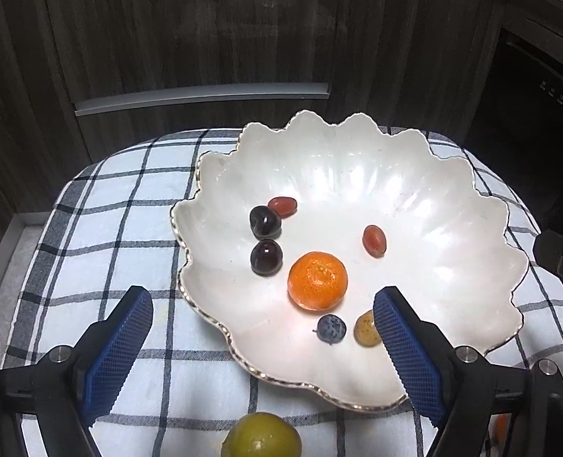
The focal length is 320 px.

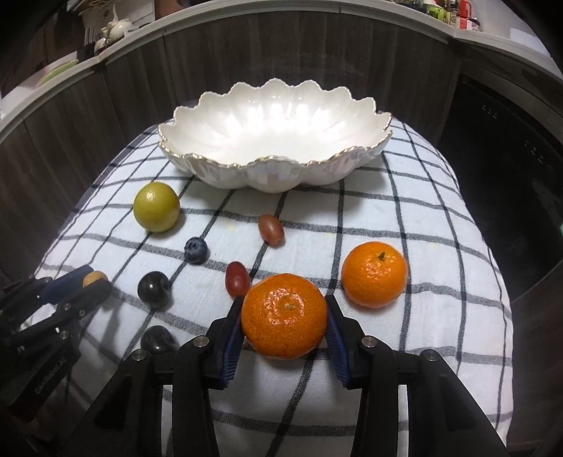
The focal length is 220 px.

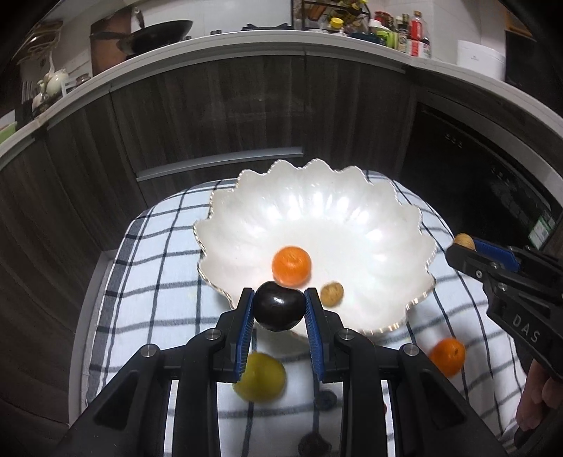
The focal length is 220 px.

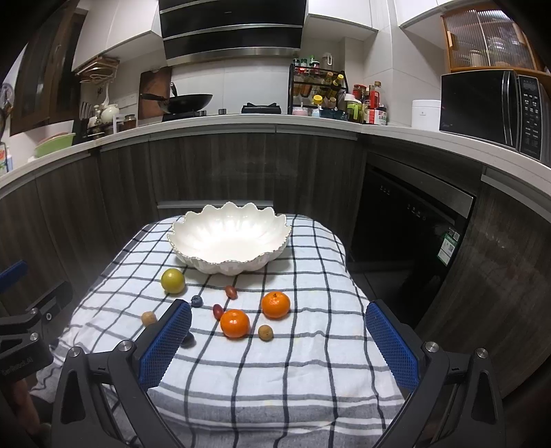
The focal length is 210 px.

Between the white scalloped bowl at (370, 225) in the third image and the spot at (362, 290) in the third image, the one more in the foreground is the spot at (362, 290) in the third image.
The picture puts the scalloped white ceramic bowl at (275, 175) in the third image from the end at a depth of 15.7 centimeters.
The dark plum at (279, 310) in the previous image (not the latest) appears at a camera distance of 10.8 centimeters.
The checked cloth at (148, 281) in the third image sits 25.2 centimeters from the camera.
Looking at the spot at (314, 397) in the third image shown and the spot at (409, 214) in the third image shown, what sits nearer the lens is the spot at (314, 397) in the third image shown.
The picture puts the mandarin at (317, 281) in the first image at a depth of 22.2 centimeters.
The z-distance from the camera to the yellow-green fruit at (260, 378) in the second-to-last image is 14.4 centimeters.
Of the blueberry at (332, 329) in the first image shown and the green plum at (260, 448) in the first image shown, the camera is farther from the blueberry.
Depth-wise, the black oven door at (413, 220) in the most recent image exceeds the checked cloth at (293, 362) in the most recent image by 27.2 centimeters.
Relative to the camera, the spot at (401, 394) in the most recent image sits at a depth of 19.0 centimeters.
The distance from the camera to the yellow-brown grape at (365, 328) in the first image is 21.3 centimeters.
